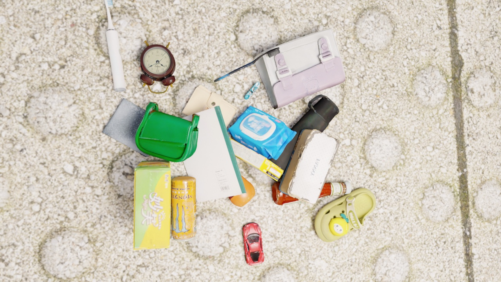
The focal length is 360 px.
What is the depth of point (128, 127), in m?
0.846
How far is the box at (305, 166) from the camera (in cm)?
85.5
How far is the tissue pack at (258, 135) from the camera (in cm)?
86.2
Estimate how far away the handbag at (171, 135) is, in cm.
81.4
